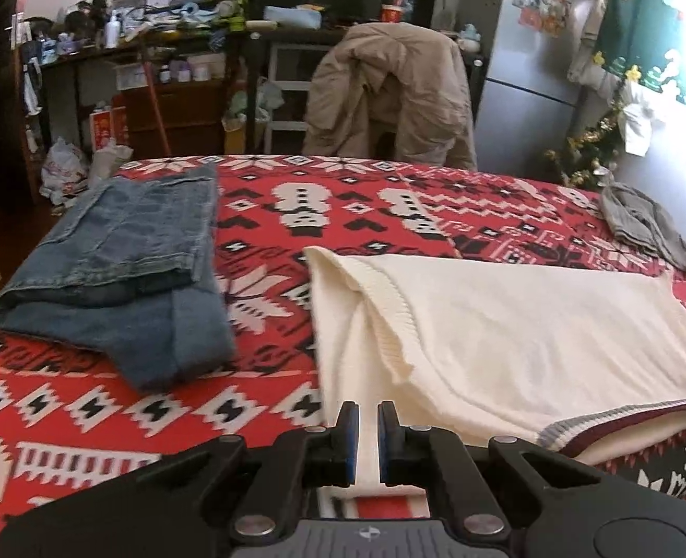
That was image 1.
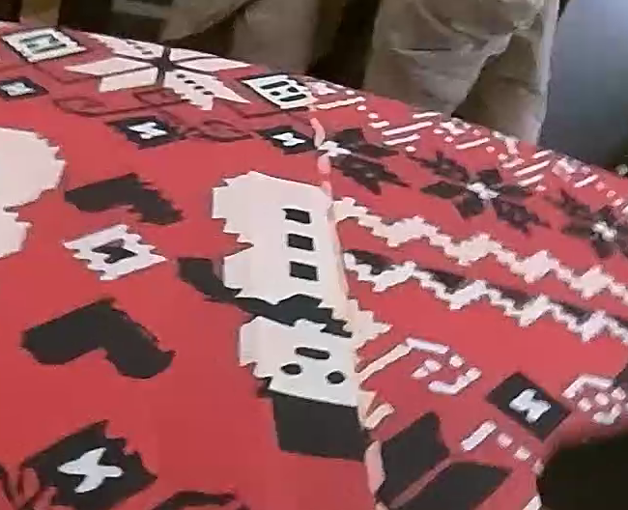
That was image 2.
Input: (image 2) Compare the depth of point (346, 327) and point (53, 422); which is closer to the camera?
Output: Point (53, 422).
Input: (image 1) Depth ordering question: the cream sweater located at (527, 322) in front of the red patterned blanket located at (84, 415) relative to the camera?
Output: No.
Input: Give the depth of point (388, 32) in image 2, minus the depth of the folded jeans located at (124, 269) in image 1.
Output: 0.730 meters.
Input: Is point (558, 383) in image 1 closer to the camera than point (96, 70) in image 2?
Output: Yes.
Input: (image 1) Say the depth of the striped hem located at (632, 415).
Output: 0.192 meters.
